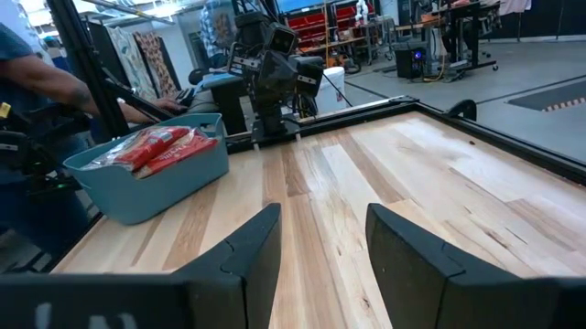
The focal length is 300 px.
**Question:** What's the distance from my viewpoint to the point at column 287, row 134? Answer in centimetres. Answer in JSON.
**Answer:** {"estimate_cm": 74.5}

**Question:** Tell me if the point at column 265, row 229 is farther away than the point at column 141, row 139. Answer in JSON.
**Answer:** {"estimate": false}

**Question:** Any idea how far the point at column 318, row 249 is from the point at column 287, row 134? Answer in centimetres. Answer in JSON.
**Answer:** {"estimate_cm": 44.6}

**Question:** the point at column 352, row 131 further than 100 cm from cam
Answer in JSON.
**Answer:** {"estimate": false}

